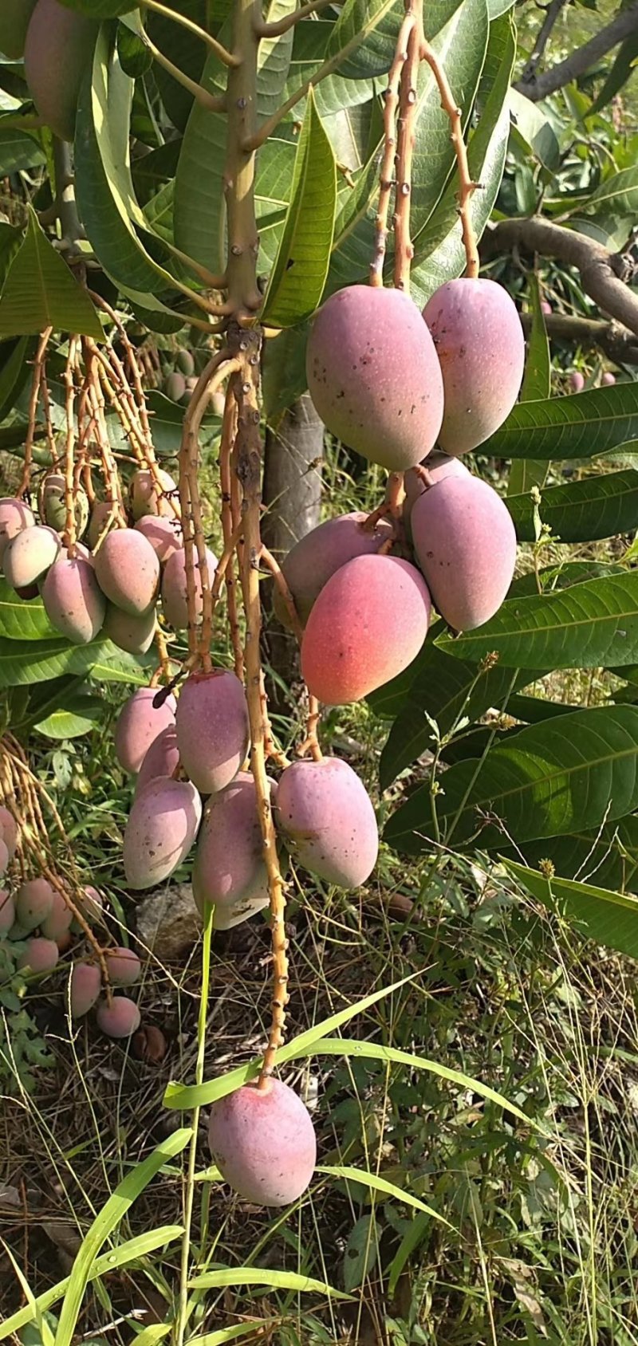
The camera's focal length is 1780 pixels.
> Compute the depth of the green leaf at [284, 1054] in camera coordinates. [cm]
114.0 cm
> Compute the depth of the unripe mango at [376, 375] in camera coordinates. [cm]
97.5 cm
> Compute the depth of the spot at pixel [363, 316] in camera coordinates. [cm]
98.1 cm
> Compute the depth of the mango leaf at [305, 229] in camera coordinates. [cm]
111.4 cm
> Compute the depth of the spot at pixel [214, 701] in camera coordinates. [cm]
108.3 cm
> Compute the depth of the spot at pixel [311, 216] in camera coordinates. [cm]
110.7 cm
